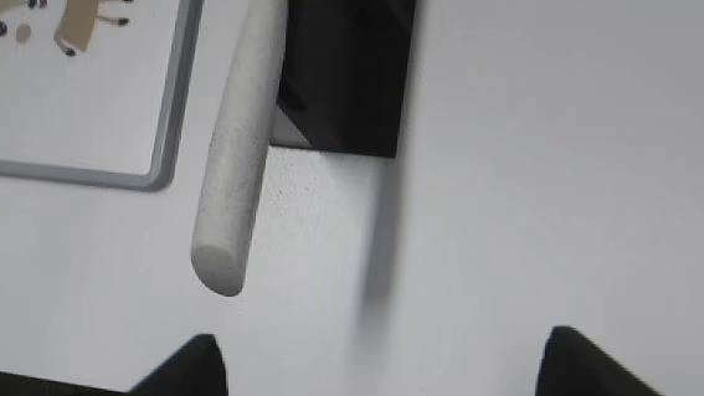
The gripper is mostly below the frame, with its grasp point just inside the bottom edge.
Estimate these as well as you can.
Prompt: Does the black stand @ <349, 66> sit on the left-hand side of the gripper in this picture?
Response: yes

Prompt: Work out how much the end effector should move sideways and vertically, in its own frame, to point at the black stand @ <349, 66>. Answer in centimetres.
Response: left 1.4, then up 2.7

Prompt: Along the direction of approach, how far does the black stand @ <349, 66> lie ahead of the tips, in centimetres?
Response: 25.1

